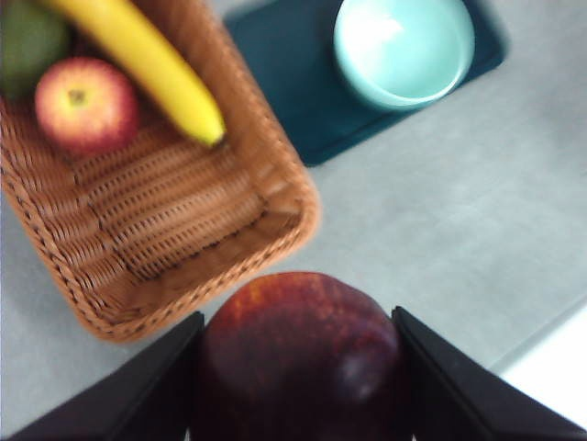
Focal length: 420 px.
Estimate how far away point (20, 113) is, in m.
0.33
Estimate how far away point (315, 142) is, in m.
0.40
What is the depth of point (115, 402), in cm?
7.6
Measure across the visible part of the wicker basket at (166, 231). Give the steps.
Real size ≈ 19.6 cm
Edge pixels: (28, 235), (263, 97)
Apparent size = √((263 - 28)² + (235 - 97)²) = 273 px
